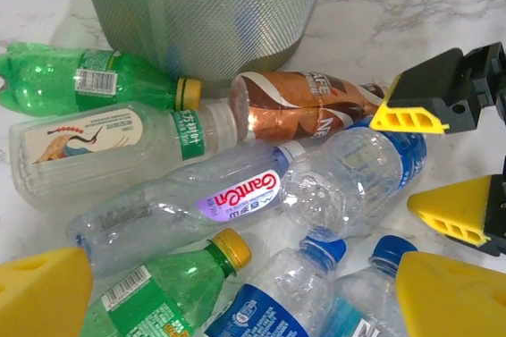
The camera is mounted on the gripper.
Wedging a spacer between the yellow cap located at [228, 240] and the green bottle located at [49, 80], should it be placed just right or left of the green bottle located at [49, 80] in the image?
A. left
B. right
B
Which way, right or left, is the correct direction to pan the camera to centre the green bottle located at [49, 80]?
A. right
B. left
B
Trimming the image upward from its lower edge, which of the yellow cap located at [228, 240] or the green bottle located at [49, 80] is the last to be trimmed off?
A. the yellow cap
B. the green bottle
B
